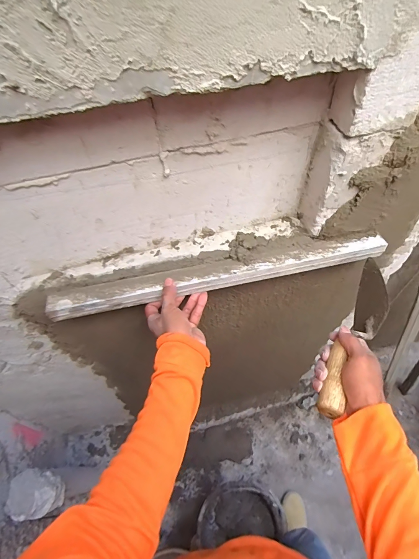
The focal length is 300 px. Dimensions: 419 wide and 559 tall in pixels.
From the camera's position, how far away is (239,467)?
4.199ft

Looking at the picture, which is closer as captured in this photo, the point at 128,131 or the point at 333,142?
the point at 128,131

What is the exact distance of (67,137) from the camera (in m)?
0.352

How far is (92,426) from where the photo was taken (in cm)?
124.5

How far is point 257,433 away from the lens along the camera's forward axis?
135.1cm

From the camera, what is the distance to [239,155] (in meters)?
0.448

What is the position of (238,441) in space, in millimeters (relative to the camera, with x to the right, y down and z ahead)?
(129, 715, 1332)

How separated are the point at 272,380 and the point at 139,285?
971 mm

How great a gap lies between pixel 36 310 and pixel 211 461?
1.090 m

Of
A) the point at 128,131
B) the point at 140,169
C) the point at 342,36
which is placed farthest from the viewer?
the point at 140,169

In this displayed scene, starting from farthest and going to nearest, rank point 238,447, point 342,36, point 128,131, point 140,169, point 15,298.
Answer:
point 238,447, point 15,298, point 140,169, point 128,131, point 342,36

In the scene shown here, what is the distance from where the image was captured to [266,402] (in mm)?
1372

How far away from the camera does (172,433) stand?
40.2 cm

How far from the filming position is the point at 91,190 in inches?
16.65

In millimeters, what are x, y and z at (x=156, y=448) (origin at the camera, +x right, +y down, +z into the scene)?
(-69, 219, 392)

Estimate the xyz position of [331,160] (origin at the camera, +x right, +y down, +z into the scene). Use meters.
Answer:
(0.179, -0.173, 0.440)

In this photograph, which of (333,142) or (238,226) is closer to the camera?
(333,142)

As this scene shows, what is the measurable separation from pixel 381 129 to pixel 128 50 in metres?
0.327

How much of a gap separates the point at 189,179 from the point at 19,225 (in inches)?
10.11

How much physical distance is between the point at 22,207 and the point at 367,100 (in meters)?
0.466

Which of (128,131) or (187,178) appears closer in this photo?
(128,131)

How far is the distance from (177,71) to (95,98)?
0.086m

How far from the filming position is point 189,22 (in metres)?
0.269
